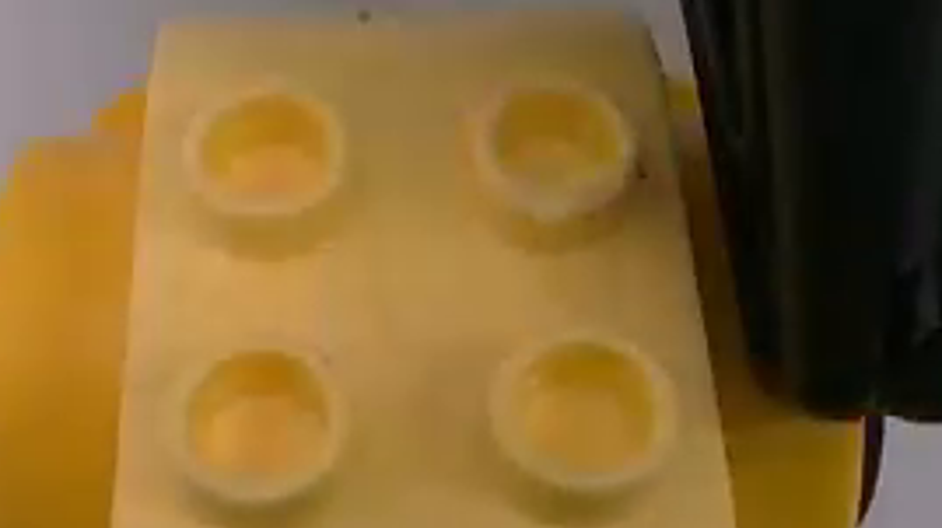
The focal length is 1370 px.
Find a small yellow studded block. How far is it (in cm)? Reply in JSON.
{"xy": [418, 403], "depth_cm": 7.3}
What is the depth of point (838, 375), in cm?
7.2
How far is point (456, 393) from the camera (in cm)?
7.3
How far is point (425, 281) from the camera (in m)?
0.076
